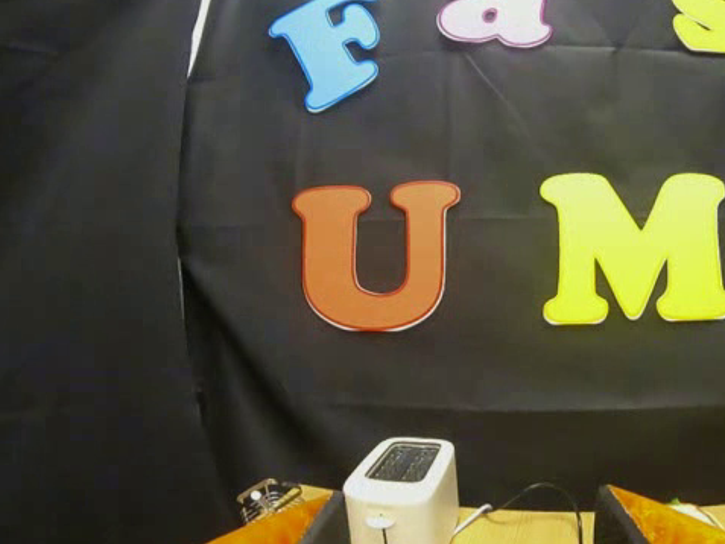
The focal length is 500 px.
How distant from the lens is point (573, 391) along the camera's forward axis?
0.768 m

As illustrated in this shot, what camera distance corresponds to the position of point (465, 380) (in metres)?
0.832

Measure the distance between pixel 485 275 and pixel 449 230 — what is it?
113mm

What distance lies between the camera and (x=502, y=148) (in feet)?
2.691

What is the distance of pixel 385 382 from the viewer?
880 millimetres

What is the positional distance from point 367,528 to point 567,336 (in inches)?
19.33

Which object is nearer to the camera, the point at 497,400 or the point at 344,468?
the point at 497,400

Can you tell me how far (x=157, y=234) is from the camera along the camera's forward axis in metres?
0.922

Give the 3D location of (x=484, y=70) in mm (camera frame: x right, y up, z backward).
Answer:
(210, 438, -831)

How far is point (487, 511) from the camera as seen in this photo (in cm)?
72.2

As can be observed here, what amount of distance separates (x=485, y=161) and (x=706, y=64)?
0.505 m

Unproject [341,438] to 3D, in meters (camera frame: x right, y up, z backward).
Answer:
(-0.054, -0.367, -0.909)

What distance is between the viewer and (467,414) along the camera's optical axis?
83.0cm

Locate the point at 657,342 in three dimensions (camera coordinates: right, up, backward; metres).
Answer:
(0.504, -0.139, -0.720)

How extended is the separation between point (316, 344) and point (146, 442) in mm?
422

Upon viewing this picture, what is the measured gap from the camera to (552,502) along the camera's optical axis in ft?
2.471

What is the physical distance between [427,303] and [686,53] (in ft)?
2.475

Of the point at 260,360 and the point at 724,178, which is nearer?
the point at 724,178

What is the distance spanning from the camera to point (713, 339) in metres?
0.682

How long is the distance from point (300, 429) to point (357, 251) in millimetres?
421
